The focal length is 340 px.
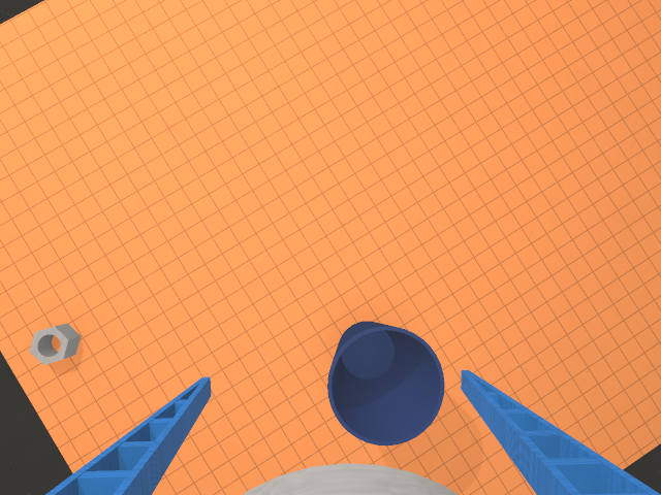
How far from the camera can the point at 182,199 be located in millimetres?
348

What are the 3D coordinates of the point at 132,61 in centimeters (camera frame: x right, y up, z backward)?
(-20.4, 19.2, -35.3)

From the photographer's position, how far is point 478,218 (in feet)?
1.173

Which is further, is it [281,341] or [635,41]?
[635,41]

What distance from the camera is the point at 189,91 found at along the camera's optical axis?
1.159 feet

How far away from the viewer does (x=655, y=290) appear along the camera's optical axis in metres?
0.361

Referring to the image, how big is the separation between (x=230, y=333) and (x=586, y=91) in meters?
0.453

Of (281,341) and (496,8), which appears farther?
(496,8)

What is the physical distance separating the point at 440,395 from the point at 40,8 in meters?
0.527

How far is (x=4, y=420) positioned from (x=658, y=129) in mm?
1753

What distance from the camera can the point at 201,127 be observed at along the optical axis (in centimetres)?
35.2

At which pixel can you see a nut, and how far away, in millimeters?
(46, 348), 330 millimeters

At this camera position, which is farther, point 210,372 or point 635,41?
point 635,41

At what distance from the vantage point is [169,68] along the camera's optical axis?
35.4 centimetres

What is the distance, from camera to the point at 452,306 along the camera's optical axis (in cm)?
35.2

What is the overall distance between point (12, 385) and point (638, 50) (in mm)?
1712

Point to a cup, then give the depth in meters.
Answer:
[384,384], 0.325 meters

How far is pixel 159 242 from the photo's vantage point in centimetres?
34.5

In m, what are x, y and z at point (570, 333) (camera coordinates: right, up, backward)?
(0.249, -0.089, -0.355)
